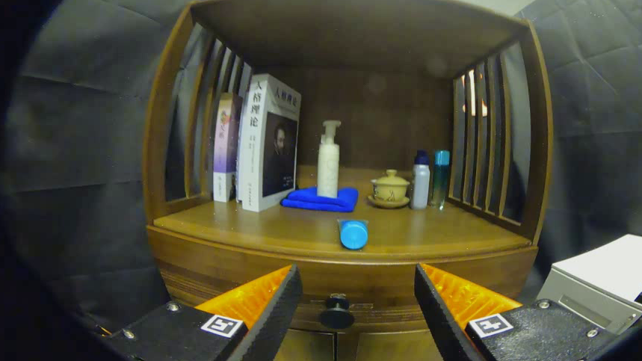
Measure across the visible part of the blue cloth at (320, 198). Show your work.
Physical size ≈ 14.1 cm
Opposite edges: (285, 198), (356, 200)
Size in the image = sqrt((356 - 285)^2 + (200 - 198)^2) = 71 px
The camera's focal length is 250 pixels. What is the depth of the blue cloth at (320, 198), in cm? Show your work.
Depth = focal length * physical size / size in the image = 250 * 14.1 / 71 = 49.6 cm
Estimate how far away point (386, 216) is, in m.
0.431
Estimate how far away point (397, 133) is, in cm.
61.9
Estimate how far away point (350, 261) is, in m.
0.246
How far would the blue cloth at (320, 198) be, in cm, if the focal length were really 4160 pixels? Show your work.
Depth = focal length * physical size / size in the image = 4160 * 14.1 / 71 = 826.1 cm
